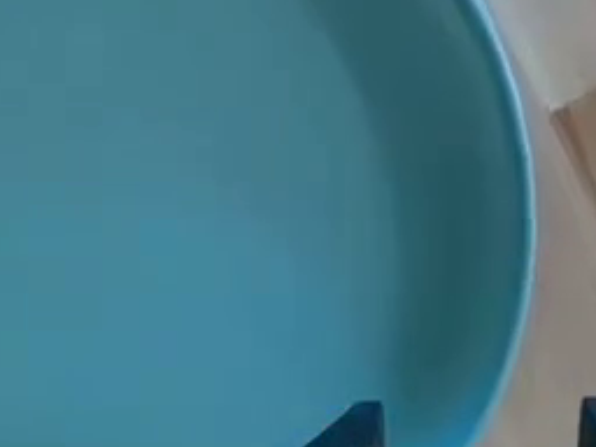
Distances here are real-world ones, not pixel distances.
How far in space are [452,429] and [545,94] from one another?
0.079 meters

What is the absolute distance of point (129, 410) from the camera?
187 mm

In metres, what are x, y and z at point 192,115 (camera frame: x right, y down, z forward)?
(-0.024, -0.025, 0.185)

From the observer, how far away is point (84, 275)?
0.190 metres

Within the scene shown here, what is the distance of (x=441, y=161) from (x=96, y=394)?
0.100 m

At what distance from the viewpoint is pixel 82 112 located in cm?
19.0

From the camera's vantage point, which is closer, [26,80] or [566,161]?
[566,161]

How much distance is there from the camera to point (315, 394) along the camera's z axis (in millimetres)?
178

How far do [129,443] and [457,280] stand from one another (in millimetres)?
89

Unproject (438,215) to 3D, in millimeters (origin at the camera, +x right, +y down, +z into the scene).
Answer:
(32, -2, 169)

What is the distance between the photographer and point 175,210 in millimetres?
186

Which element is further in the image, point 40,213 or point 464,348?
point 40,213

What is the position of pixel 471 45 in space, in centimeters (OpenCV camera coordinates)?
(3.7, -3.7, 15.9)

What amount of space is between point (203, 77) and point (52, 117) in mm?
38

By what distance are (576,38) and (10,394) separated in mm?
159

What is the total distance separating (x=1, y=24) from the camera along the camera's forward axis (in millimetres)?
193

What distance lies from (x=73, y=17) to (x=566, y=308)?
133 mm

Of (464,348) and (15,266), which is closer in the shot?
(464,348)

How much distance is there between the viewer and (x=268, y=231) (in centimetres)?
18.1

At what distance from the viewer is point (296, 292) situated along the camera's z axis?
179 mm

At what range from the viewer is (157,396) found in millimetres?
186
